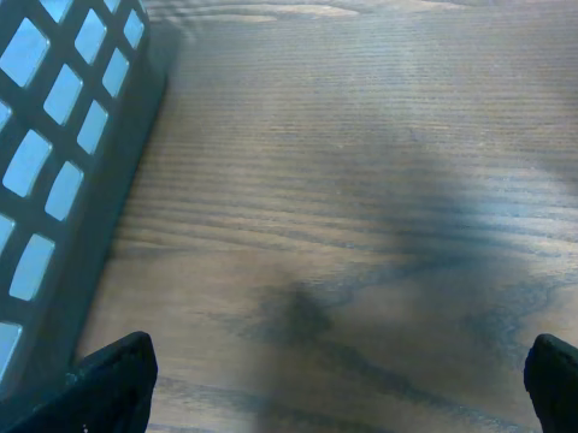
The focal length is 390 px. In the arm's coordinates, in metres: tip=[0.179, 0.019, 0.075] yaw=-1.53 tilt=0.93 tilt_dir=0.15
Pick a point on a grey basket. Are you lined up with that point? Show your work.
Grey basket: at (58, 79)
Where the gripper would land if lowered vertically: (359, 380)
Gap right in the picture ≈ -0.121 m
Gap up in the picture ≈ 0.111 m
Picture right, in the arm's axes = (cos(yaw), sin(yaw)) = (cos(-1.53), sin(-1.53)) = (0.041, -0.999)
Picture up, in the arm's axes = (-sin(yaw), cos(yaw)) = (0.999, 0.041)
Move = gap right × picture right + gap up × picture up = -0.121 × (0.041, -0.999) + 0.111 × (0.999, 0.041) = (0.106, 0.125) m
New position = tip + move = (0.179, 0.019) + (0.106, 0.125) = (0.285, 0.144) m
Distance to move = √(0.106² + 0.125²) = 0.164 m
Lined up (within 0.02 m)? 0.164 ≥ 0.02, so no
